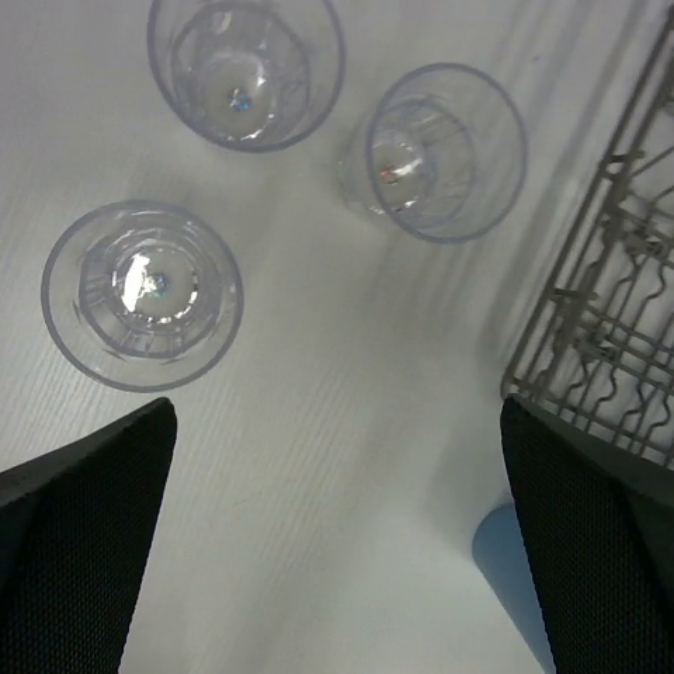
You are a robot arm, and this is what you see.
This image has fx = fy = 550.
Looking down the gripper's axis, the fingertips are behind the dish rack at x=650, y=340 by 17.6 cm.
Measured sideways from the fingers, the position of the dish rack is 23.3 cm to the right.
